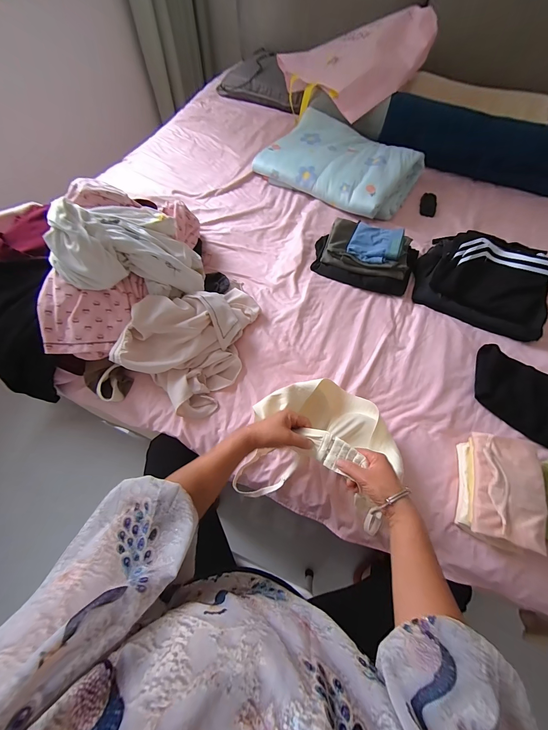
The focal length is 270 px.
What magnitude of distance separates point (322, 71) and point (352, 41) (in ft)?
0.477

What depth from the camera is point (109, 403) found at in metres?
0.644

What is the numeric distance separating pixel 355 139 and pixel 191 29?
4.303 feet

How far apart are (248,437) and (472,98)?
5.911ft

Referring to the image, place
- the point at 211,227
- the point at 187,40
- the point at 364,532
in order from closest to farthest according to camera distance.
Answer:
the point at 364,532 < the point at 211,227 < the point at 187,40

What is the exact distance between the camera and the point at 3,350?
576 millimetres

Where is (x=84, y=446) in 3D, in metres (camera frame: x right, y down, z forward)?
(-1.022, 0.443, 1.470)

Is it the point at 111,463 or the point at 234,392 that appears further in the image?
the point at 111,463

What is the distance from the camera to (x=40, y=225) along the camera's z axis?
60.4 cm

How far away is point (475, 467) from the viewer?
20.87 inches

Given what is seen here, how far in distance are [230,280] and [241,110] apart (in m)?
1.094

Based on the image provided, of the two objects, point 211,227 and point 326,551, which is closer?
point 211,227

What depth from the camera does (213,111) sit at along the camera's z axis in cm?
126.7

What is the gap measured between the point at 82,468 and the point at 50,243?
55.73 inches

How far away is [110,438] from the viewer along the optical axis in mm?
1565

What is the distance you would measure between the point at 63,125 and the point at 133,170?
2.240 feet

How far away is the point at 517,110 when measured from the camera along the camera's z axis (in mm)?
1141

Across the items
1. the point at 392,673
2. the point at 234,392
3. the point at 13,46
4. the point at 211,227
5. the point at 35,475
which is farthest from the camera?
the point at 35,475

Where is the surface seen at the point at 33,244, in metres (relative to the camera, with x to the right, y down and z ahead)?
(-0.526, -0.264, 0.595)

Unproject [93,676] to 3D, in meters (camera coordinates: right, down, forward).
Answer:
(-0.124, 0.214, 0.187)

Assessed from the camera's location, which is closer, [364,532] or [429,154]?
[364,532]

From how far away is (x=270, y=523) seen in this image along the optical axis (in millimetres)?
1827

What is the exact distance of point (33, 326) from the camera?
0.551m
